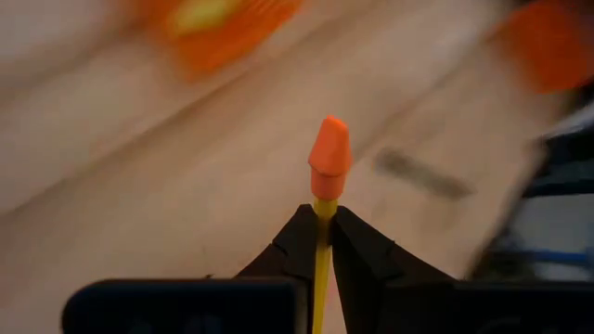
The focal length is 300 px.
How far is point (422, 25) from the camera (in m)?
0.49
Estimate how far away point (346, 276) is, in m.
0.08
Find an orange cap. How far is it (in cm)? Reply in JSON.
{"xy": [330, 158], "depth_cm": 8.7}
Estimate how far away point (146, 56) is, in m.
0.26
